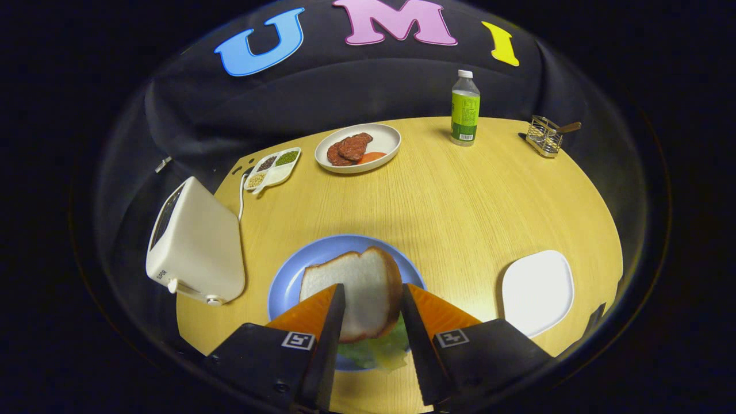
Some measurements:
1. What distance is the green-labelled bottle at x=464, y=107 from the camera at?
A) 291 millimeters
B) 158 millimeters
A
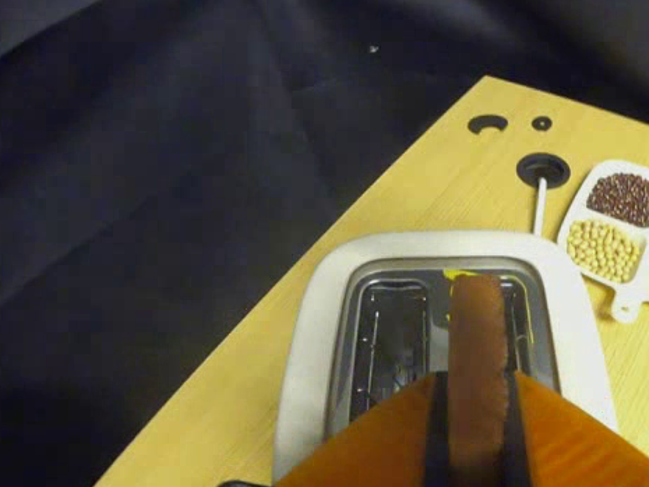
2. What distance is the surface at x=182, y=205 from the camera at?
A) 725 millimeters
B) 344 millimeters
A
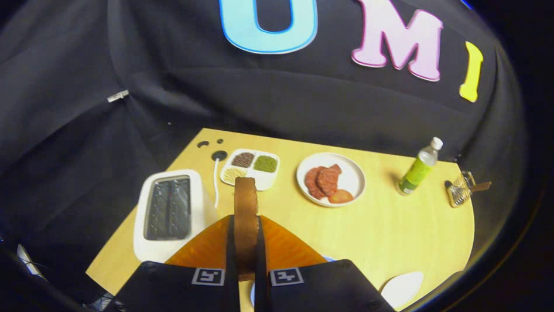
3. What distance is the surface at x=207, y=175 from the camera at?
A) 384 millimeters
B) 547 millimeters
B
